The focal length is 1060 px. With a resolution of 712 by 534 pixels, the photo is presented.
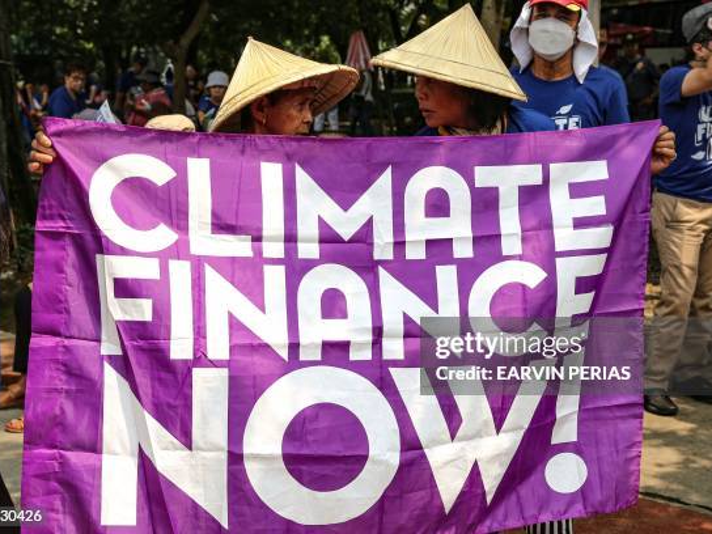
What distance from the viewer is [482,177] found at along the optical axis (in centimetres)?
315

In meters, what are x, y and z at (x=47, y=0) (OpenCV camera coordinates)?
(-6.76, -5.85, 23.22)

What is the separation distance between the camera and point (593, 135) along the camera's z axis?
3.26 meters

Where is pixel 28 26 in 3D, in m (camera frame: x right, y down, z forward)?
(-8.62, -6.32, 27.81)

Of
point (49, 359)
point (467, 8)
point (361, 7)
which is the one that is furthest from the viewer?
point (361, 7)

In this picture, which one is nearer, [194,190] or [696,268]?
[194,190]

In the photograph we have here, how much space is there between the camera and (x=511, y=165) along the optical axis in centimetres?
318

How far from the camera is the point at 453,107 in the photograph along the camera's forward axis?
3.37 metres

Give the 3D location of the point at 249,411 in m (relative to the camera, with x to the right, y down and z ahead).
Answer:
(-0.30, 0.40, 2.95)

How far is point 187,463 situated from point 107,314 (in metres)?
0.47

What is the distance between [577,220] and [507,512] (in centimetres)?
89

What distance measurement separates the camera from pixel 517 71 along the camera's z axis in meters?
4.44

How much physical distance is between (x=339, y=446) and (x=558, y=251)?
87cm

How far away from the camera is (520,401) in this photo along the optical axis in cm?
312

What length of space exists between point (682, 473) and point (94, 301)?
9.56 ft

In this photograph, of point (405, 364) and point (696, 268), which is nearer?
point (405, 364)

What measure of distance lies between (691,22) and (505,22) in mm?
9281

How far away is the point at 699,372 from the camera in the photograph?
20.0 ft

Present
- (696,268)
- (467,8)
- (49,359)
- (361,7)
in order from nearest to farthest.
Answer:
(49,359) → (467,8) → (696,268) → (361,7)

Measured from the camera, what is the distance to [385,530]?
300 centimetres

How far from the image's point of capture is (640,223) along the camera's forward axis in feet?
10.6

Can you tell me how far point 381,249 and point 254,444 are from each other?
666 mm
